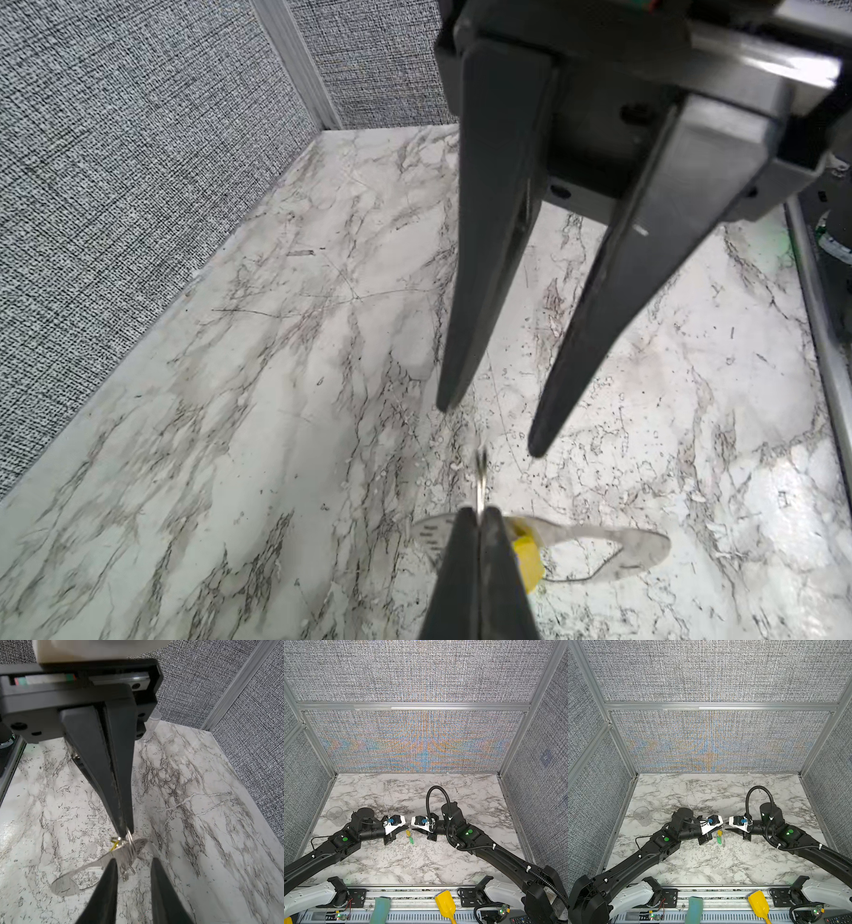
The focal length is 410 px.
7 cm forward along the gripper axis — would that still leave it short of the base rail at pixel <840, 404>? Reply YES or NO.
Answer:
YES
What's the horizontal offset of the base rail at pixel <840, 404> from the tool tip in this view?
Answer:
26 cm to the right
